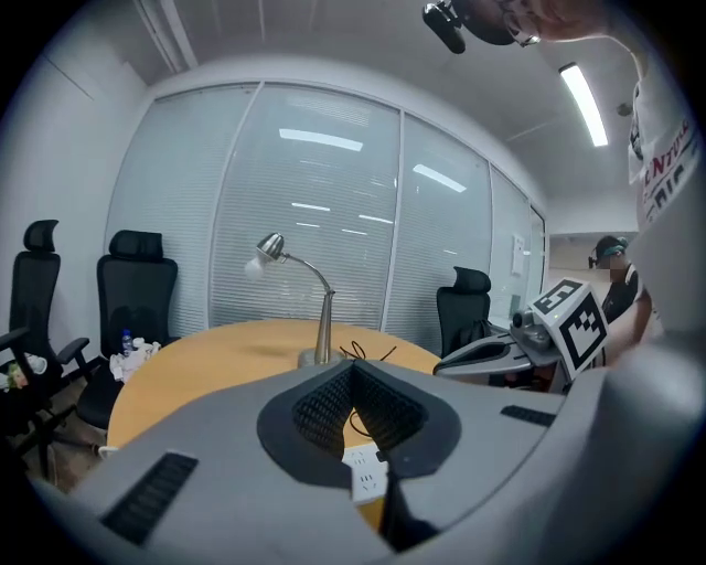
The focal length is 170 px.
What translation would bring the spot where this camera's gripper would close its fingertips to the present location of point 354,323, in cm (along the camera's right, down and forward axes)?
(0.6, 22.7, 91.6)

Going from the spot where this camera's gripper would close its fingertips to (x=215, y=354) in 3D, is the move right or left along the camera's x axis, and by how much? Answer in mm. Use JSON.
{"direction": "left", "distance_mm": 443}

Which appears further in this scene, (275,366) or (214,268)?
(214,268)

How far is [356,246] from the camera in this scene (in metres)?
0.98

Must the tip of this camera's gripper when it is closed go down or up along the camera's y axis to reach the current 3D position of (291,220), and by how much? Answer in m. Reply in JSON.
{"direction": "up", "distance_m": 0.385}

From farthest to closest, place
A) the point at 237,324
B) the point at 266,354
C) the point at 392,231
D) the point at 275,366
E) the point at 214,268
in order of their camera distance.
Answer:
1. the point at 392,231
2. the point at 214,268
3. the point at 237,324
4. the point at 266,354
5. the point at 275,366

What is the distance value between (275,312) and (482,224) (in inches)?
71.82

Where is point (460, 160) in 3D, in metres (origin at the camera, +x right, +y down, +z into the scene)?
(0.969, -1.068, 1.147)

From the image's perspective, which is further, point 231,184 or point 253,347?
point 231,184

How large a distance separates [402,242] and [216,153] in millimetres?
1313

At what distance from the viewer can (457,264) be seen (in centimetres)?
120.8

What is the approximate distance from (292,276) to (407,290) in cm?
74.4

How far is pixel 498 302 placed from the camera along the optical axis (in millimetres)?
1435

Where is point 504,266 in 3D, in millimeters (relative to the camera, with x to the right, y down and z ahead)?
(1643, -140, 1424)

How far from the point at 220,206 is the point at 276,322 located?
73.0 cm

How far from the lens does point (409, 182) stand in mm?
1031

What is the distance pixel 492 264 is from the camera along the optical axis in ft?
4.42

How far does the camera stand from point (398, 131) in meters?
0.97

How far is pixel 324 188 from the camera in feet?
2.94

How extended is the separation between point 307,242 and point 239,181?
543 millimetres

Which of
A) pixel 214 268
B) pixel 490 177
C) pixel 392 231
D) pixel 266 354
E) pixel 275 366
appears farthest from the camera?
pixel 490 177

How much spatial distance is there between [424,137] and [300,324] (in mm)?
1631

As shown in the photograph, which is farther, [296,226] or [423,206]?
[423,206]

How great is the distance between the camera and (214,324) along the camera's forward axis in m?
0.81

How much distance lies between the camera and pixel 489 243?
1.31m

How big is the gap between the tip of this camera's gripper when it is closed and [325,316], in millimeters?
364

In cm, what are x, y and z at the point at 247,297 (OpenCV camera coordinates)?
(-59.2, 10.2, 84.8)
